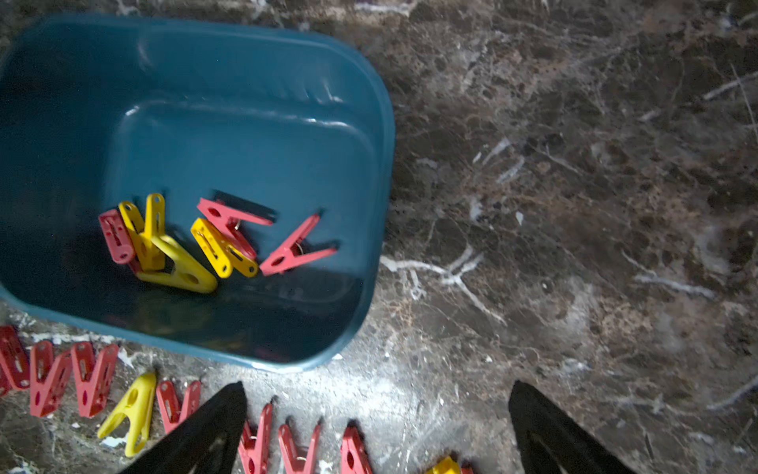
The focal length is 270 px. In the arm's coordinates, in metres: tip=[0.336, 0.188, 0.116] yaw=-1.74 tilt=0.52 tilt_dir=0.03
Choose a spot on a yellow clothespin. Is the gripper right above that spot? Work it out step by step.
Yellow clothespin: pixel (225, 257)
Spot straight below the gripper: (391, 323)
Offset right in the image ≈ -0.112 m
Offset up in the image ≈ 0.044 m
Image right, in the arm's axes = (cos(yaw), sin(yaw)) = (cos(-1.74), sin(-1.74)) = (-0.168, -0.986)
Image up, in the arm's axes = (-sin(yaw), cos(yaw)) = (0.986, -0.168)
Move = offset right × image right + offset up × image up = -0.112 × (-0.168, -0.986) + 0.044 × (0.986, -0.168) = (0.062, 0.103) m
Goal = tip + move = (0.336, 0.188) + (0.062, 0.103) = (0.398, 0.291) m
Distance to move = √(0.062² + 0.103²) = 0.120 m
Lined up (within 0.02 m)? 0.120 ≥ 0.02, so no
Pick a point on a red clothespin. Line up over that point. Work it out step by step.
Red clothespin: pixel (93, 374)
Spot straight below the gripper: (391, 323)
Offset right in the image ≈ -0.238 m
Offset up in the image ≈ -0.045 m
Image right, in the arm's axes = (cos(yaw), sin(yaw)) = (cos(-1.74), sin(-1.74)) = (-0.168, -0.986)
Image up, in the arm's axes = (-sin(yaw), cos(yaw)) = (0.986, -0.168)
Move = offset right × image right + offset up × image up = -0.238 × (-0.168, -0.986) + (-0.045) × (0.986, -0.168) = (-0.004, 0.242) m
Goal = tip + move = (0.336, 0.188) + (-0.004, 0.242) = (0.332, 0.430) m
Distance to move = √((-0.004)² + 0.242²) = 0.242 m
Lined up before moving (within 0.02 m)? 0.242 ≥ 0.02, so no
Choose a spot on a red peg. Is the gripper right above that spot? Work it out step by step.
Red peg: pixel (254, 446)
Spot straight below the gripper: (391, 323)
Offset right in the image ≈ -0.103 m
Offset up in the image ≈ -0.091 m
Image right, in the arm's axes = (cos(yaw), sin(yaw)) = (cos(-1.74), sin(-1.74)) = (-0.168, -0.986)
Image up, in the arm's axes = (-sin(yaw), cos(yaw)) = (0.986, -0.168)
Move = offset right × image right + offset up × image up = -0.103 × (-0.168, -0.986) + (-0.091) × (0.986, -0.168) = (-0.072, 0.117) m
Goal = tip + move = (0.336, 0.188) + (-0.072, 0.117) = (0.264, 0.305) m
Distance to move = √((-0.072)² + 0.117²) = 0.137 m
Lined up (within 0.02 m)? 0.137 ≥ 0.02, so no
